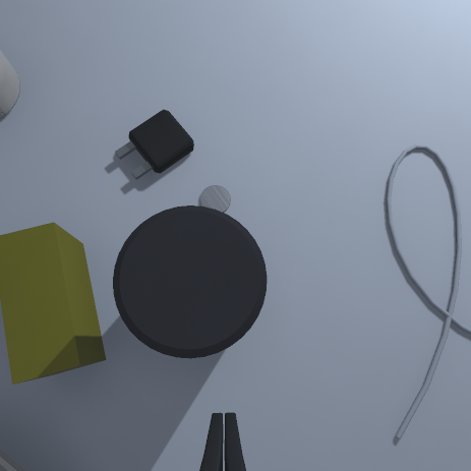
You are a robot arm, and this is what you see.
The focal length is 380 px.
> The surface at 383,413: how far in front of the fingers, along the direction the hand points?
103 millimetres
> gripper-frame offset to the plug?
left 54 millimetres, up 85 millimetres, forward 193 millimetres
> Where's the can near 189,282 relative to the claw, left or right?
left
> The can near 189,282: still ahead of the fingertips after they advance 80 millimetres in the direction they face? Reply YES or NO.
NO
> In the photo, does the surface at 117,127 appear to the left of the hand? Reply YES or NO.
YES
